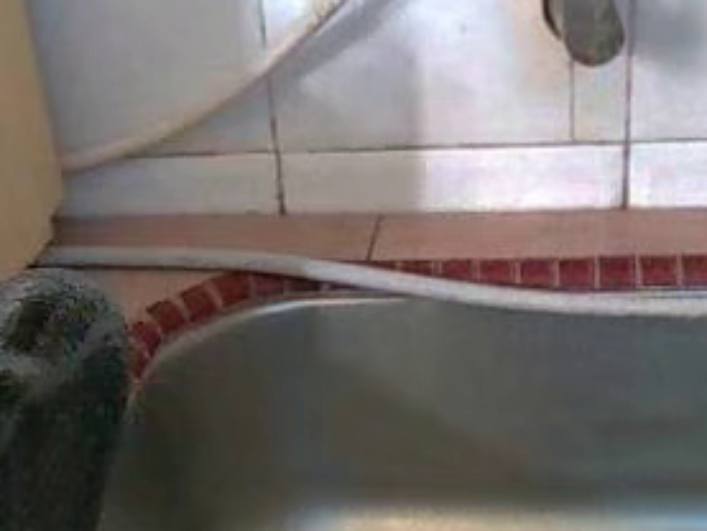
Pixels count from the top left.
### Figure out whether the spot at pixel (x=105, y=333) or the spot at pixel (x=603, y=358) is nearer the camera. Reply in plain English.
The spot at pixel (x=105, y=333) is nearer.

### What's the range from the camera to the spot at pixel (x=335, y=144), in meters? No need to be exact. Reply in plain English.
About 0.58 m from the camera.

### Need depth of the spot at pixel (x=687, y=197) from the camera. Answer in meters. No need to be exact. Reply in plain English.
Approximately 0.56 m.

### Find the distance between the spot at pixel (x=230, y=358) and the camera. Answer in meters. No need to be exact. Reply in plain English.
Roughly 0.50 m from the viewpoint.

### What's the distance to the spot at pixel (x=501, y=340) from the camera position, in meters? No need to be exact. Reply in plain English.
Maybe 0.51 m.

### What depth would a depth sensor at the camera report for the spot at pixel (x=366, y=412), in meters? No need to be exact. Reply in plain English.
That's 0.54 m.

